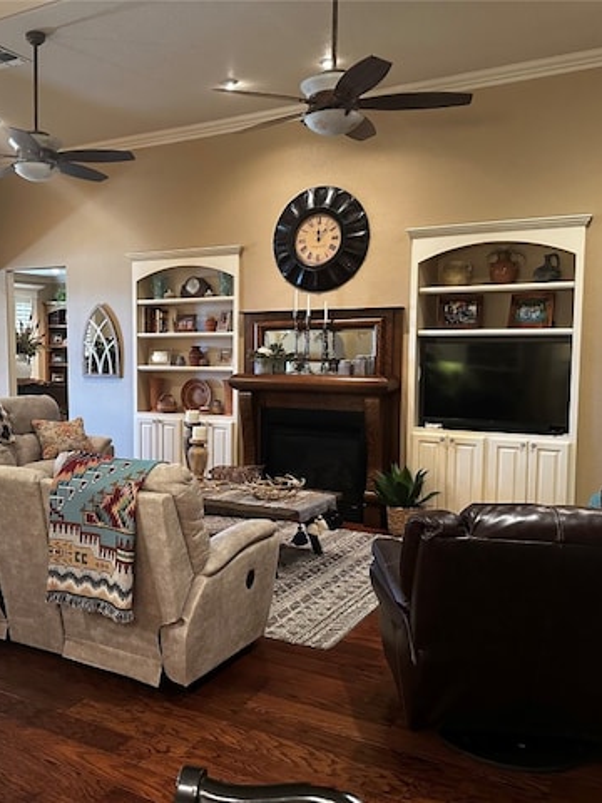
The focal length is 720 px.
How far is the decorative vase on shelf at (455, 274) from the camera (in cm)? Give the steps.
Edge pixels: (438, 273), (471, 273)
True size ≈ 26.8 cm
Size in the image = 471 − 438 = 33 px
Distance from the camera = focal length × true size ÷ size in the image = 720 × 26.8 ÷ 33 = 584.7 cm
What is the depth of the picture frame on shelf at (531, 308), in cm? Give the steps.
Edge pixels: (509, 310), (554, 310)
True size ≈ 35.9 cm
Size in the image = 554 − 509 = 45 px
Distance from the camera = focal length × true size ÷ size in the image = 720 × 35.9 ÷ 45 = 574.4 cm
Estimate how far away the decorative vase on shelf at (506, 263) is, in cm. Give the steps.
Edge pixels: (503, 248), (503, 284)
True size ≈ 29.3 cm
Size in the image = 284 − 248 = 36 px
Distance from the camera = focal length × true size ÷ size in the image = 720 × 29.3 ÷ 36 = 586.0 cm
